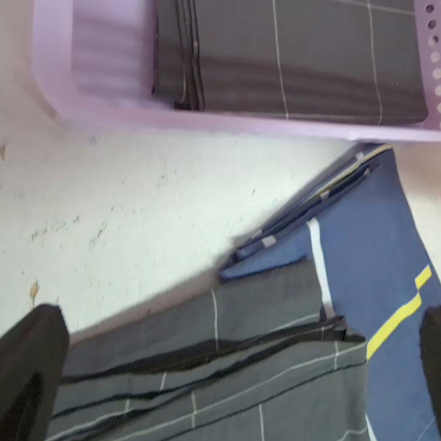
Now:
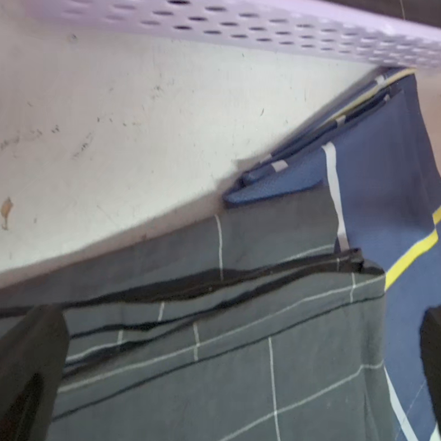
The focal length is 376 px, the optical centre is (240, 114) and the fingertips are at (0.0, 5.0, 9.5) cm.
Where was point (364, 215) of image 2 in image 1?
[348, 283]
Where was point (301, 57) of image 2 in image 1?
[288, 141]
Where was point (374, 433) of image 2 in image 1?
out of view
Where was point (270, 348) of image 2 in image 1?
[261, 414]
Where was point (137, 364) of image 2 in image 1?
[141, 431]
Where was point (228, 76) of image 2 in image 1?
[223, 162]
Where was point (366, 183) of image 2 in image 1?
[349, 254]
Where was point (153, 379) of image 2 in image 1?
out of view
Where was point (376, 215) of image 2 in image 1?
[361, 282]
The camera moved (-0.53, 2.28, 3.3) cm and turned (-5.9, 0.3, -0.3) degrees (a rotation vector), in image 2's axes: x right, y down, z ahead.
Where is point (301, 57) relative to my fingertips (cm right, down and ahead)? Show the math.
In image 1: (288, 141)
Lens distortion: small, but non-square pixels can throw off triangulation
Depth by eye ~ 23.0 cm
Right of the camera ~ 3.7 cm
Down from the camera ~ -3.3 cm
From the fingertips = (right, down, depth) - fingertips = (3.7, -3.3, 23.0) - (0.0, 5.0, 9.5) = (3.7, -8.3, 13.5) cm
Is that point where the fingertips would close? no
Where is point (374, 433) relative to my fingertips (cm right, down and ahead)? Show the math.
In image 1: out of view, so can't triangulate
Depth by eye ~ 22.5 cm
Right of the camera ~ 8.0 cm
Down from the camera ~ 17.9 cm
From the fingertips = (right, down, depth) - fingertips = (8.0, 17.9, 22.5) - (0.0, 5.0, 9.5) = (8.0, 12.9, 13.0) cm
Is that point where the fingertips would close? no
